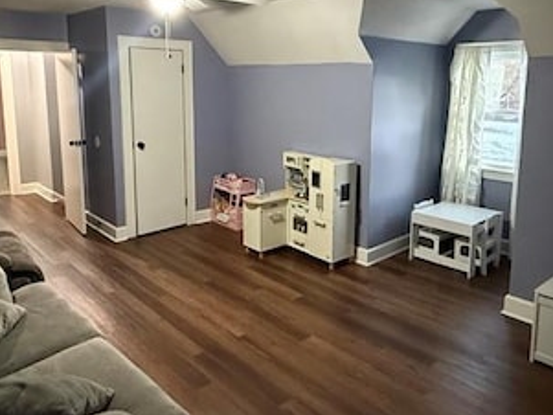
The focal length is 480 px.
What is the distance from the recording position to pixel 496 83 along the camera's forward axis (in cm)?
405

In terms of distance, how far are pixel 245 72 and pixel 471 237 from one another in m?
2.91

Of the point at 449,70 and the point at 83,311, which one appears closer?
the point at 83,311

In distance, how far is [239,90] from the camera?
5275 millimetres

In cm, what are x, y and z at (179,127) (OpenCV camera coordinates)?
(-102, -89, 511)

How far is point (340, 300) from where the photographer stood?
363 centimetres

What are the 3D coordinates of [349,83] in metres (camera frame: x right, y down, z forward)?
(0.66, -1.11, 4.05)

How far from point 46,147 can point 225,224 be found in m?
2.86

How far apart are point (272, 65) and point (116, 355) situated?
3446 millimetres

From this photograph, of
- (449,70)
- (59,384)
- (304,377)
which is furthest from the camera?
(449,70)

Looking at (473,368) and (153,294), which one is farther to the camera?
(153,294)

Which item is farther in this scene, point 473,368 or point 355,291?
point 355,291

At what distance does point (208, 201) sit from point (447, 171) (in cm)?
268

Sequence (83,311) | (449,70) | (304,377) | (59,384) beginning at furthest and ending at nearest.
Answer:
(449,70) → (83,311) → (304,377) → (59,384)

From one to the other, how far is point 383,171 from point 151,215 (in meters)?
2.47

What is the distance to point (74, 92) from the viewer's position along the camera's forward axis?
16.3ft

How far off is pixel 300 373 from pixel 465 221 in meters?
1.96

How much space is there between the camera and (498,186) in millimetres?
4239

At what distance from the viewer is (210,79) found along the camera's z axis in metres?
5.24

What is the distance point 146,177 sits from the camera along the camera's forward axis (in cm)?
498

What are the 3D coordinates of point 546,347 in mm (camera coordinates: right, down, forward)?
(1541, 776, 2709)

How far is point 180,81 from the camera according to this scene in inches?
197

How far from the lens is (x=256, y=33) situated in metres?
4.46
